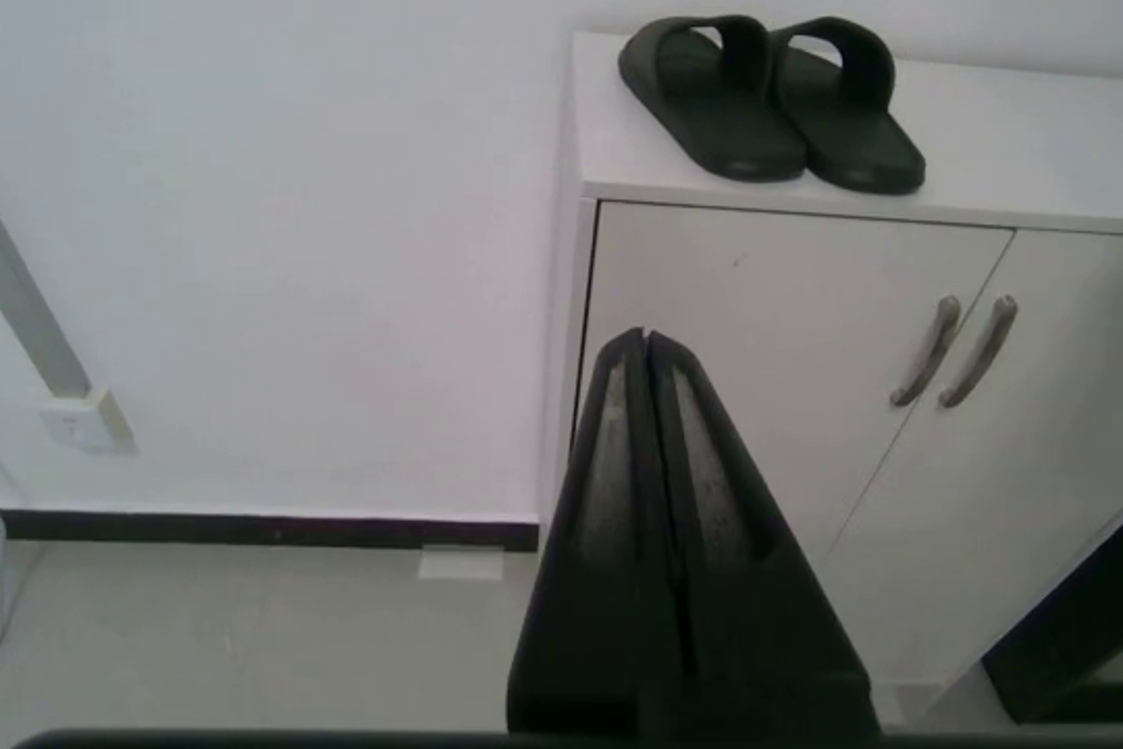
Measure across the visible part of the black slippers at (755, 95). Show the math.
Actual size: about 14.8 cm
Opposite edges: (624, 82), (889, 109)
Size in the image = sqrt((889 - 624)^2 + (109 - 82)^2) = 266 px
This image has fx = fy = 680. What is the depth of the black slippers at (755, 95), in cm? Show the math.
Depth = focal length * actual size / size in the image = 680 * 14.8 / 266 = 37.8 cm
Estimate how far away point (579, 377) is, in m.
0.381
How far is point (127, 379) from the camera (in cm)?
67.5
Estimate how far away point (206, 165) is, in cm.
54.2
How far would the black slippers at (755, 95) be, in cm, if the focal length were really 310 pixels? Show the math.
Depth = focal length * actual size / size in the image = 310 * 14.8 / 266 = 17.2 cm
